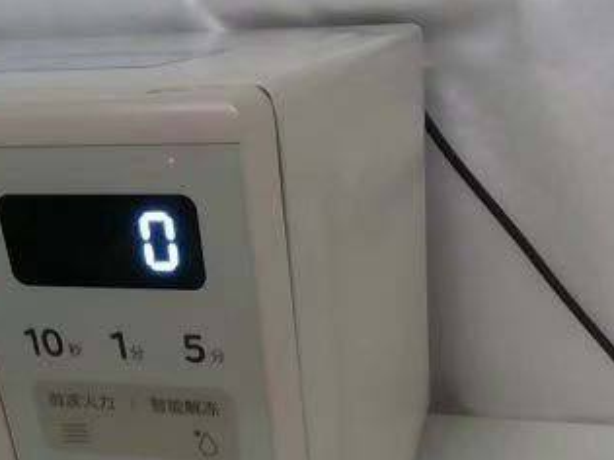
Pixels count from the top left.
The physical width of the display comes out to 23 mm.
